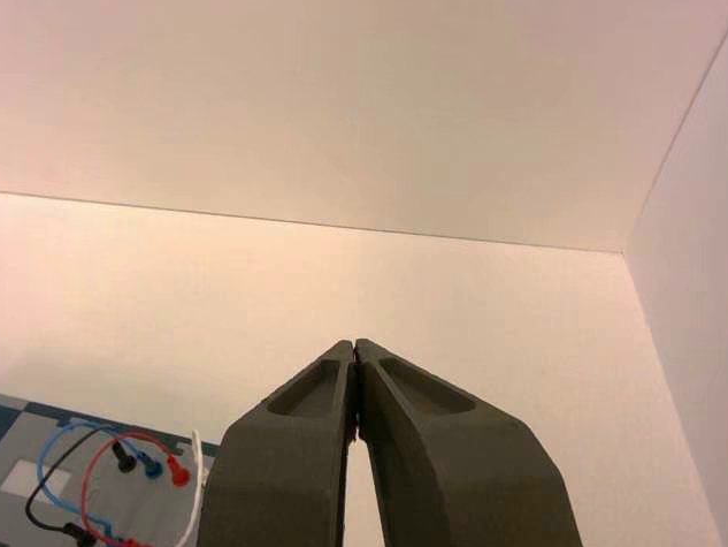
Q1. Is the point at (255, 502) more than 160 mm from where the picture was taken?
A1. No

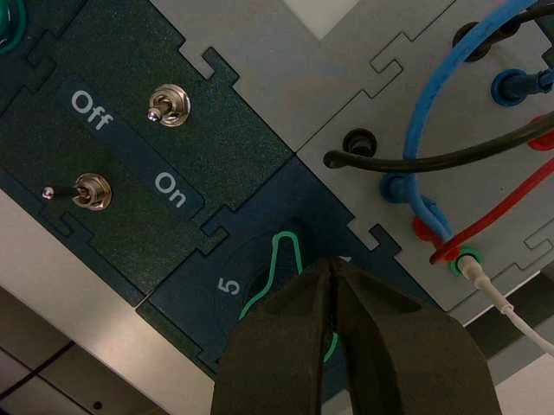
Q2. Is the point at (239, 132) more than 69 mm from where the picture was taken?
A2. Yes

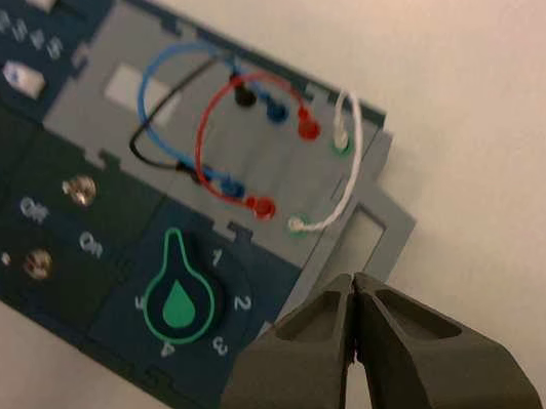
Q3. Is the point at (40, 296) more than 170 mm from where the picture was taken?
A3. Yes

